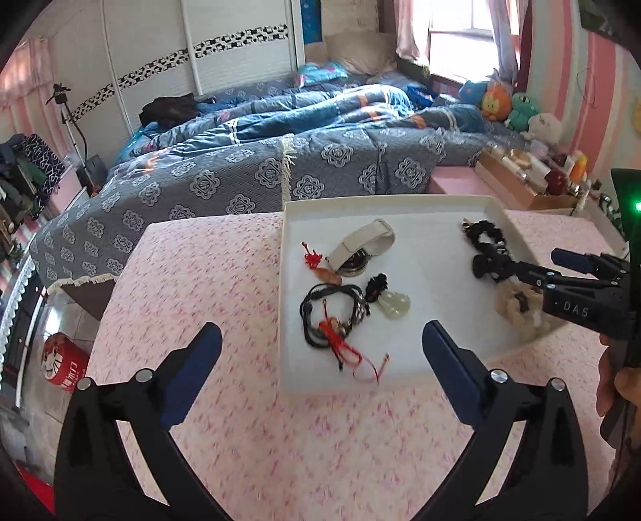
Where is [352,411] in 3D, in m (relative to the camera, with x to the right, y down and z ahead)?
(0.028, 0.135, 0.182)

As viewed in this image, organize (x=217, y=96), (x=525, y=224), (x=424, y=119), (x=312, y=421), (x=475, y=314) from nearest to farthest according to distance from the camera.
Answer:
1. (x=312, y=421)
2. (x=475, y=314)
3. (x=525, y=224)
4. (x=424, y=119)
5. (x=217, y=96)

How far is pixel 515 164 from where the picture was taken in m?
0.441

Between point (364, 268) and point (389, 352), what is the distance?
10.0 cm

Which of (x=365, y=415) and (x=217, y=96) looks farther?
(x=217, y=96)

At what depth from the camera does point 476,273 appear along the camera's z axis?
0.861 feet

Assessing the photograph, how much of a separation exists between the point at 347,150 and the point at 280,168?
172 mm

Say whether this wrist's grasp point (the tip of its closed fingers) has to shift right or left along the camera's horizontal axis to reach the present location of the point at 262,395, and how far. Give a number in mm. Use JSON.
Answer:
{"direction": "left", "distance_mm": 52}

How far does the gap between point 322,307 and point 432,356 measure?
16.4cm

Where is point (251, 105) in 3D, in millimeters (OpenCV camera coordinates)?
(-376, -831, 1150)

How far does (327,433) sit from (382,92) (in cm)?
136.8

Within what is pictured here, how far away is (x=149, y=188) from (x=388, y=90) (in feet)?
3.902

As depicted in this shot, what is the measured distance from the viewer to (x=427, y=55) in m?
1.488

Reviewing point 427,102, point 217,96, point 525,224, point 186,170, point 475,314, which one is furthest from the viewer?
point 217,96

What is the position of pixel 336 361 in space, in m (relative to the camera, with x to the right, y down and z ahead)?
(0.016, 0.097, 0.214)

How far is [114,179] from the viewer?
1059mm

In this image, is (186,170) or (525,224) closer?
(525,224)

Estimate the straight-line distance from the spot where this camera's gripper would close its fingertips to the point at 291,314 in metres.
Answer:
0.123

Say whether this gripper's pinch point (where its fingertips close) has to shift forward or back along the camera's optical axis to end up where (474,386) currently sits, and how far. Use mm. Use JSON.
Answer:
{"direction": "back", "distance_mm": 69}

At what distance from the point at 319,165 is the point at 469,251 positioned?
0.418 meters

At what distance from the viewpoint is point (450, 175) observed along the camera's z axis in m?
0.584

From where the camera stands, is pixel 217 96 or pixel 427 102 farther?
pixel 217 96

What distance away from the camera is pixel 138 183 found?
58.5 cm

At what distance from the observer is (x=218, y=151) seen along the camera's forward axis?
0.638 m

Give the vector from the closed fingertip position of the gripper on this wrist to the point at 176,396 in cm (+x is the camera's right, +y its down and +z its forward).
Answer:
(-4.9, 1.3, -6.7)

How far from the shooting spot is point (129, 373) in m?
0.198

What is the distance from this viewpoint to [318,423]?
177 mm
